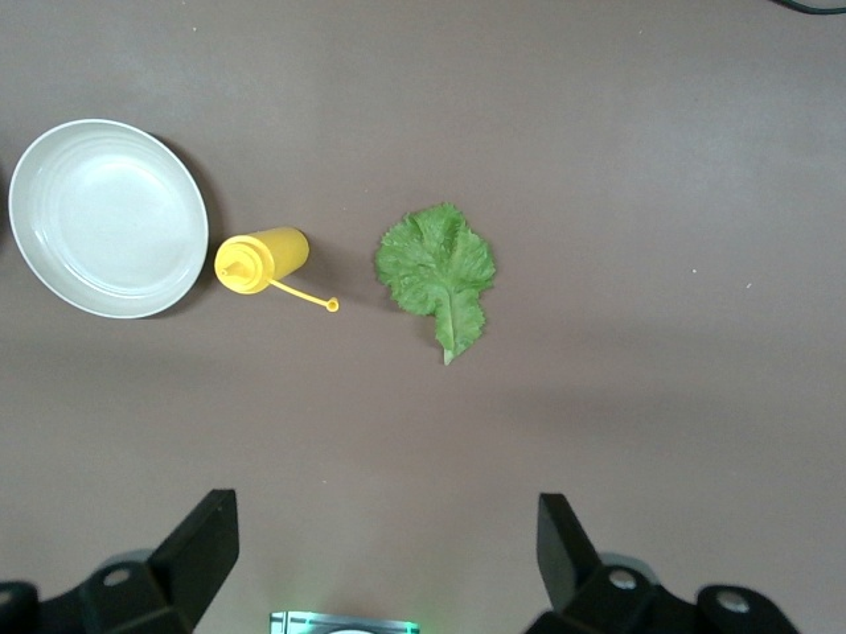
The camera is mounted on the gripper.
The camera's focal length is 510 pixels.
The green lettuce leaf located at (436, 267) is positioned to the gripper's right.
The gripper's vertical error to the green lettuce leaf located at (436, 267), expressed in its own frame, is 7.0 centimeters up.
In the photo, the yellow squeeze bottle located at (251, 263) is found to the left of the gripper.
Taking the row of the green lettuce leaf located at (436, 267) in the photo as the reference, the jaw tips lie below it.
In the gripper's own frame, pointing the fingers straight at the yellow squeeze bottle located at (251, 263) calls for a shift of 12.3 centimeters left and 7.5 centimeters up.
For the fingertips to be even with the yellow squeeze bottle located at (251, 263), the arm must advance 24.7 centimeters.
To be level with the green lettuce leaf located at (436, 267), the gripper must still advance 37.8 centimeters.
